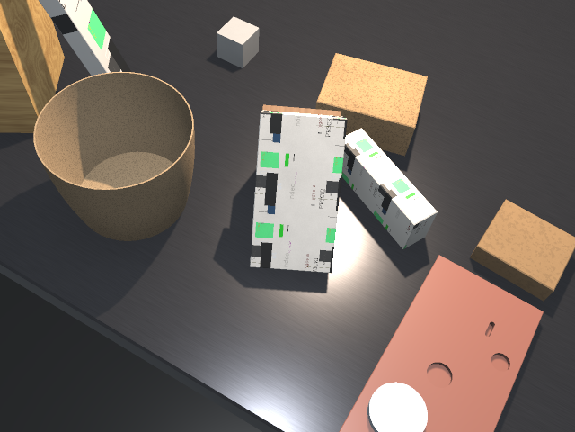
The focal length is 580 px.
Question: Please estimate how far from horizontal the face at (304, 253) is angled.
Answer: 47 degrees.

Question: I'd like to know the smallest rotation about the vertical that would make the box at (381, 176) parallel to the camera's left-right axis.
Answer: 57 degrees.

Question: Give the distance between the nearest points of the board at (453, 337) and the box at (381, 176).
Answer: 2 centimeters.

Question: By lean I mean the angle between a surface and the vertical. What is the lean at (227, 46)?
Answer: 0 degrees.

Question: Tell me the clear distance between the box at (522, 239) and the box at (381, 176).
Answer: 4 centimeters.

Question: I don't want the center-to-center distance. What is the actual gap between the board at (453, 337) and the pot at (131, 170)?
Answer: 20 centimeters.

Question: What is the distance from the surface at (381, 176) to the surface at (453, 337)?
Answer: 14 centimeters.

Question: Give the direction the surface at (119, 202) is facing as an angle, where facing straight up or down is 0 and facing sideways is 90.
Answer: 87 degrees.

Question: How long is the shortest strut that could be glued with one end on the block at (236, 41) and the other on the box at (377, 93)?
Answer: 9 centimeters.

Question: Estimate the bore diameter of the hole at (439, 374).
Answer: 2 centimeters.

